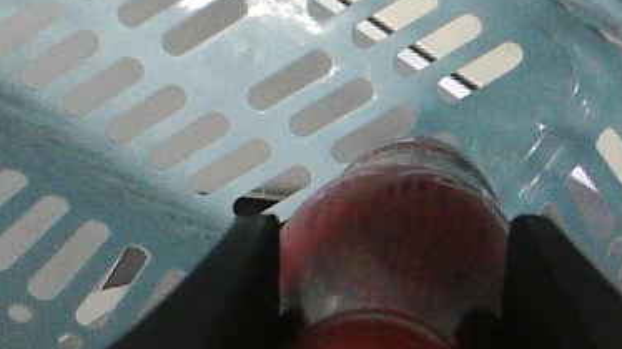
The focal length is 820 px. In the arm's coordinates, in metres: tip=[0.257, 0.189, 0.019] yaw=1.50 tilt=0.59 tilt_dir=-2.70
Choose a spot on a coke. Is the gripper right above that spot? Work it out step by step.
Coke: pixel (394, 248)
Spot straight below the gripper: (393, 274)
Gap right in the picture ≈ 0.002 m
Gap up in the picture ≈ 0.004 m
Picture right, in the arm's axes = (cos(yaw), sin(yaw)) = (cos(1.50), sin(1.50)) = (0.071, 0.997)
Picture up, in the arm's axes = (-sin(yaw), cos(yaw)) = (-0.997, 0.071)
Move = gap right × picture right + gap up × picture up = 0.002 × (0.071, 0.997) + 0.004 × (-0.997, 0.071) = (-0.004, 0.002) m
New position = tip + move = (0.257, 0.189) + (-0.004, 0.002) = (0.253, 0.191) m
Distance to move = √((-0.004)² + 0.002²) = 0.004 m
Lined up (within 0.02 m)? 0.004 < 0.02, so yes
